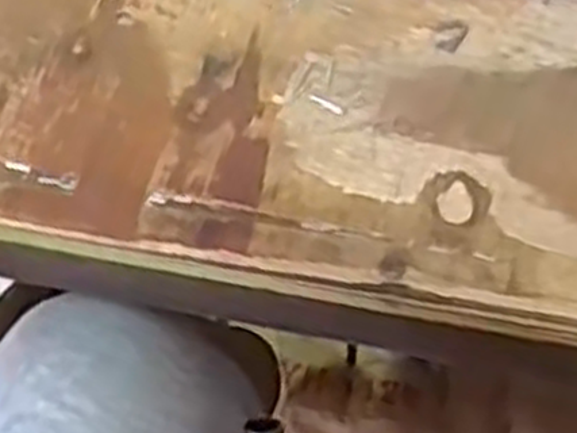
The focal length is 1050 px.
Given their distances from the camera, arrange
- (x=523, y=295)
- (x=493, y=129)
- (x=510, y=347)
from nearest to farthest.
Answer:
1. (x=523, y=295)
2. (x=493, y=129)
3. (x=510, y=347)

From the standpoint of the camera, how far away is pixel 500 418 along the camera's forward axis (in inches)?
42.23

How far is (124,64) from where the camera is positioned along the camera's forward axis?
0.431 m

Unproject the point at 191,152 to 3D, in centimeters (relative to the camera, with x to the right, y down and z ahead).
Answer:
(-3.8, -2.5, 40.9)

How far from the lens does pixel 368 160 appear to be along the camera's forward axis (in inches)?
15.90

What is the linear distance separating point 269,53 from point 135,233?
3.81 inches

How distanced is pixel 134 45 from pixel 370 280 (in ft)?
0.473

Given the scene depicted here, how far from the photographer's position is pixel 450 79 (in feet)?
1.385

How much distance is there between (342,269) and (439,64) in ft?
0.335

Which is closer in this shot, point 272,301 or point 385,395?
point 272,301

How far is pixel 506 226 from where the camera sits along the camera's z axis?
1.266 feet

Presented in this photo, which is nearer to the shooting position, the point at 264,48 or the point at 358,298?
the point at 358,298

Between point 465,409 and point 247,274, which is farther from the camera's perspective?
point 465,409

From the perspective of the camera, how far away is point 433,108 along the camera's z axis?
1.362 ft

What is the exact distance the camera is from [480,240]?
383 millimetres

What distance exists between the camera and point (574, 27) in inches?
16.94

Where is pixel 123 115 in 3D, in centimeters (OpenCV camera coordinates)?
(-6.5, -4.0, 41.8)

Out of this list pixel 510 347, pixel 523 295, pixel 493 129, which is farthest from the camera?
pixel 510 347

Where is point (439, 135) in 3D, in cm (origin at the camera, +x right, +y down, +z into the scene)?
(5.9, -3.1, 40.9)

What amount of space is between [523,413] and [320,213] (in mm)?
736

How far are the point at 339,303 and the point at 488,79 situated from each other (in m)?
0.111

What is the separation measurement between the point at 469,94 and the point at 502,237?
6.6cm

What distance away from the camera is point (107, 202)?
39.6 cm
